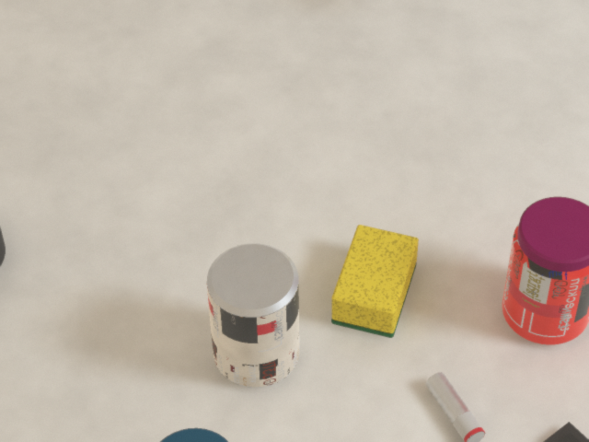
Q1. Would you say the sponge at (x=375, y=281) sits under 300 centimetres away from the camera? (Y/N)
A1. Y

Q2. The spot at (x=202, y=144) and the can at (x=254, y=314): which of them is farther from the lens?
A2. The spot at (x=202, y=144)

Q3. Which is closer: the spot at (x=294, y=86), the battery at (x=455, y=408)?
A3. The battery at (x=455, y=408)

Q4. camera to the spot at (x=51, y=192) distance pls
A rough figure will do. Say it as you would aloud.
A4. One hundred forty-one centimetres

